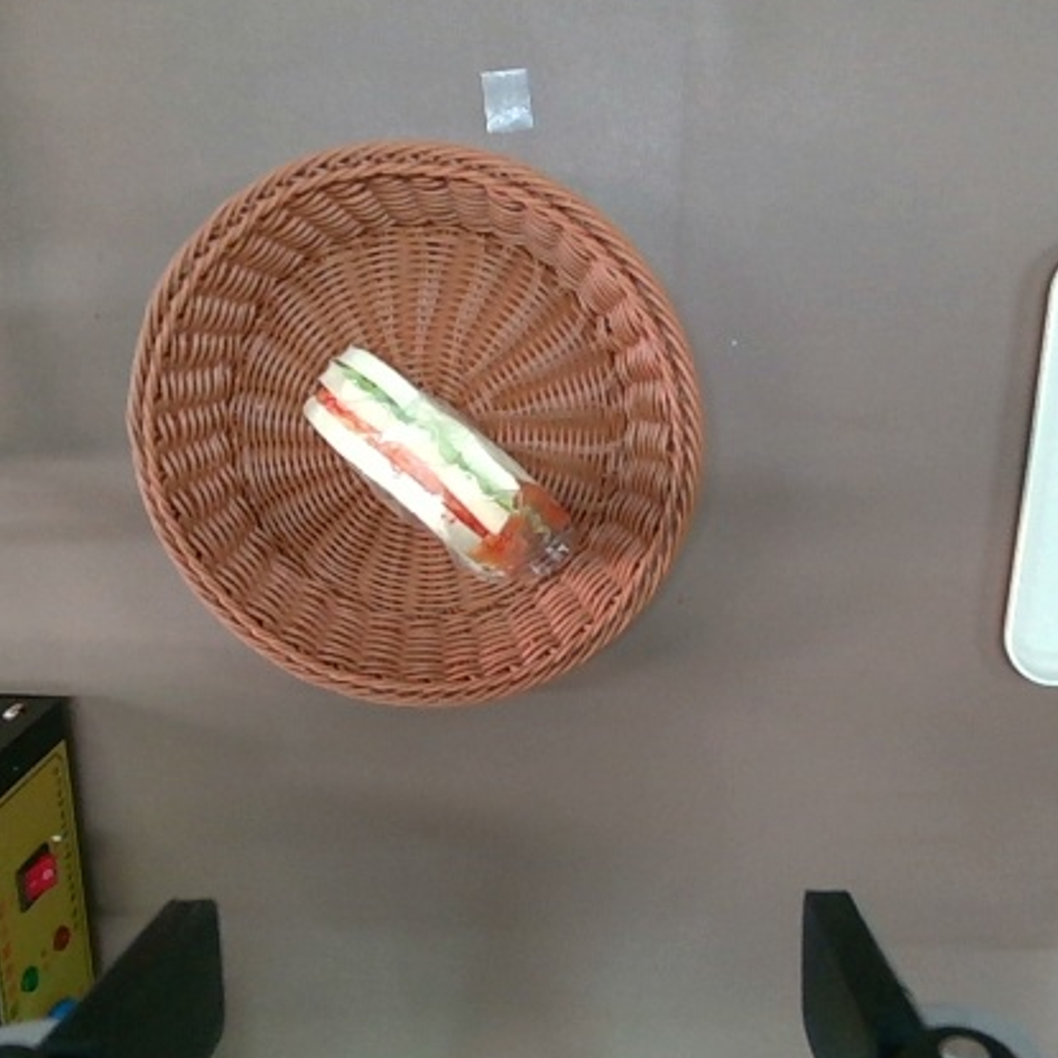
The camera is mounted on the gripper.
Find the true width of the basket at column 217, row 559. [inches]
Best guess: 11.5 inches.

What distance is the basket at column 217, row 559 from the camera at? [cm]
It's roughly 53.8 centimeters from the lens.

